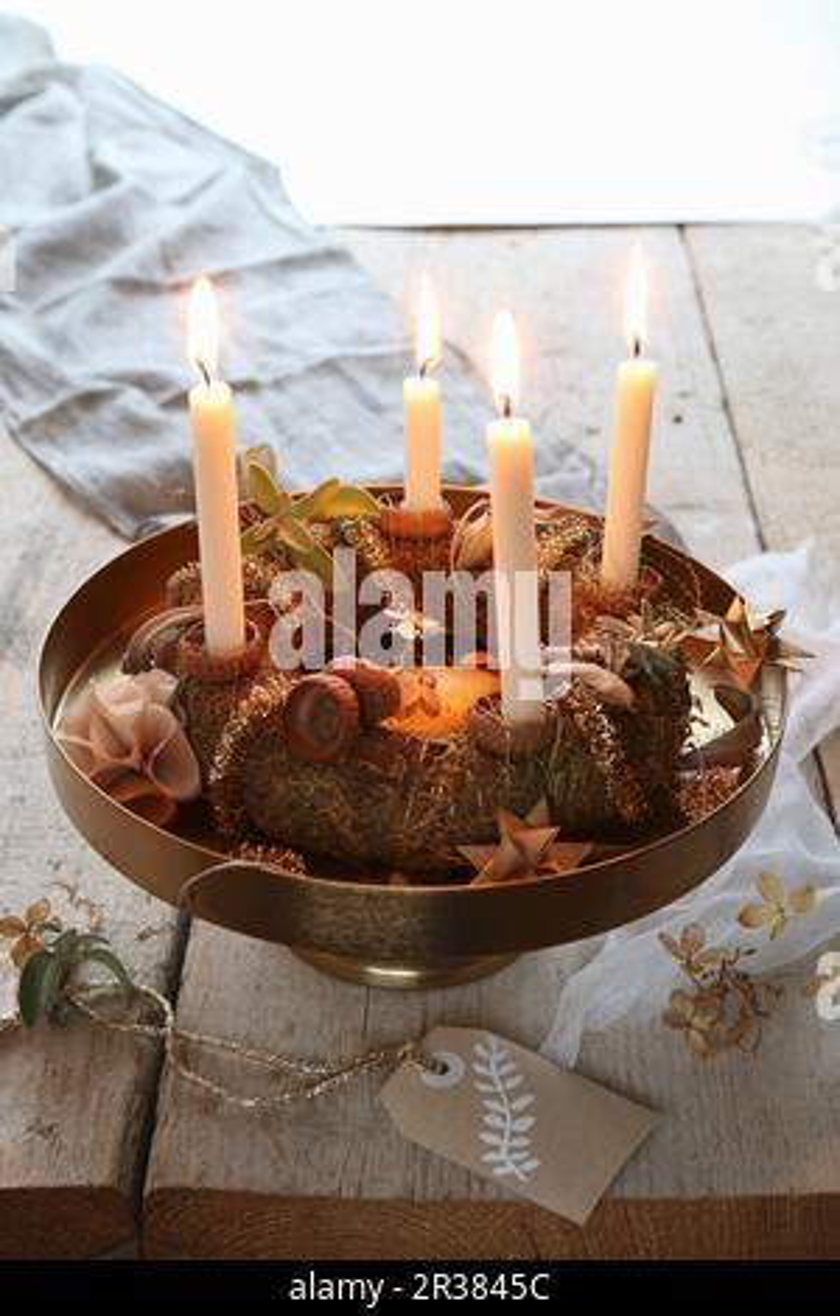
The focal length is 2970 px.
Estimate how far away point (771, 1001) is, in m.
1.299
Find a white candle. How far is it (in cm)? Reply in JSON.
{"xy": [513, 539], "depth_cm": 115.9}
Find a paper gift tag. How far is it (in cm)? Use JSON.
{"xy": [516, 1118], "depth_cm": 123.8}
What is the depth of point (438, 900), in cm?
113.9
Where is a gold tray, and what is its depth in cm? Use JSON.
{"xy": [359, 905], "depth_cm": 114.4}
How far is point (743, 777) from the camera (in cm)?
124.2
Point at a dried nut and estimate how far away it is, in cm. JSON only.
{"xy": [320, 718], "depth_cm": 117.3}
